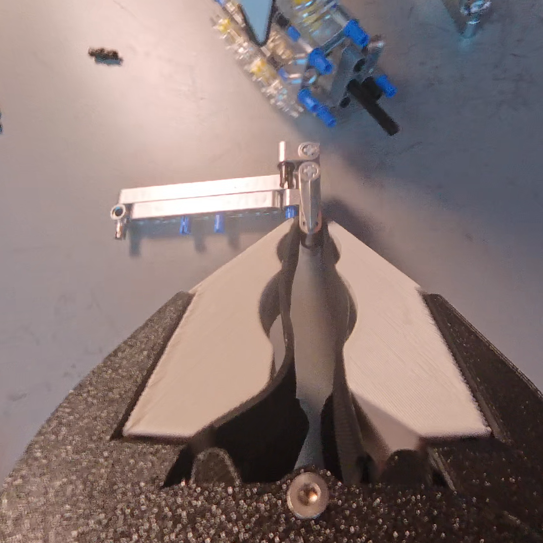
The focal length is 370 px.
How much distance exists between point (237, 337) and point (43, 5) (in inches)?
9.93

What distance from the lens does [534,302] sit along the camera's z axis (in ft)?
0.430

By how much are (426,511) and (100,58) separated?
245 mm

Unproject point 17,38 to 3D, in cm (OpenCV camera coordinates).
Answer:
(-14.2, -13.4, 22.7)

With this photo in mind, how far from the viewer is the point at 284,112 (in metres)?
0.174

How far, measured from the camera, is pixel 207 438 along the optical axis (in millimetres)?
66

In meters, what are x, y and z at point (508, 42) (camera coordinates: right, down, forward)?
(0.108, -0.104, 0.151)

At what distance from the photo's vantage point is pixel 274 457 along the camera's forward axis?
0.147m

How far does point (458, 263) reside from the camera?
0.142m

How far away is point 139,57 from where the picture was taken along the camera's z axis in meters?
0.203

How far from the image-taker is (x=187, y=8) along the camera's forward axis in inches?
7.90

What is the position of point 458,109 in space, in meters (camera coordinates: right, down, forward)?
(0.084, -0.072, 0.152)

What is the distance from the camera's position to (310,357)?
152 millimetres

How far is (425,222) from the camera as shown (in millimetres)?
148
